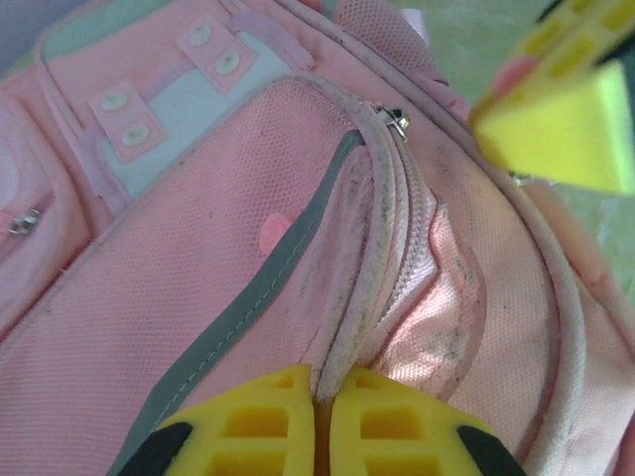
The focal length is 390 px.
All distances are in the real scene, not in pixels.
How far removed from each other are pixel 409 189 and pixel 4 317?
18.9 centimetres

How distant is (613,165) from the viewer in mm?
89

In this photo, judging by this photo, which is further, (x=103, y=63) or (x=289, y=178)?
(x=103, y=63)

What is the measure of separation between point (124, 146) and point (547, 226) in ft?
0.61

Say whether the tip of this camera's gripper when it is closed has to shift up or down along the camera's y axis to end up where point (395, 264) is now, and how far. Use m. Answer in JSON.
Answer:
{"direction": "up", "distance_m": 0.024}

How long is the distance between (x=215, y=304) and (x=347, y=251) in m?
0.07

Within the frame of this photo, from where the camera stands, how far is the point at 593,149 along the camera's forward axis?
0.294ft

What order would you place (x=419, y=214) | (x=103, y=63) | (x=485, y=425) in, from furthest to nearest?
(x=103, y=63) > (x=419, y=214) > (x=485, y=425)

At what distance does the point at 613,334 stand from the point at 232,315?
117mm

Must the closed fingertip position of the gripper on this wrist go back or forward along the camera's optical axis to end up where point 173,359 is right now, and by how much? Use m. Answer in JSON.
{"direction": "forward", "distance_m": 0.049}

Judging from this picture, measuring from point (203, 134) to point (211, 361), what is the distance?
0.321 ft

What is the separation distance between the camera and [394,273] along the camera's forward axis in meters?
0.09

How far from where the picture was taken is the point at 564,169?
0.326ft

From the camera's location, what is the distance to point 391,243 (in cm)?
8.4

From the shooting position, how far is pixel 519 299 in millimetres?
104

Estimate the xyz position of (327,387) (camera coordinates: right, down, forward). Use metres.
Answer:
(0.002, 0.029, 0.076)

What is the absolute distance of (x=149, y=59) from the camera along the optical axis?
215 millimetres

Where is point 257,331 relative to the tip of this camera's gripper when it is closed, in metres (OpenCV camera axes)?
(-0.020, -0.001, 0.024)

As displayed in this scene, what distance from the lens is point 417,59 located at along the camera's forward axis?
160mm

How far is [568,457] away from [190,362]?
0.382 feet

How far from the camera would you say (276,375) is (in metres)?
0.08

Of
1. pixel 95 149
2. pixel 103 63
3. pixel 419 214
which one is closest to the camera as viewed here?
pixel 419 214

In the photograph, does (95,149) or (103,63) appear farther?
(103,63)

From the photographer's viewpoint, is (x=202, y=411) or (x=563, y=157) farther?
(x=563, y=157)

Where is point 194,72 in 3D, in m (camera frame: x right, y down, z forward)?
(-0.063, -0.085, 0.199)

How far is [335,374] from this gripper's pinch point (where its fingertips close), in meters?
0.02

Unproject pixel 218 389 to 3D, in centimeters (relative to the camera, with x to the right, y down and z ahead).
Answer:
(-3.1, 4.8, 12.3)
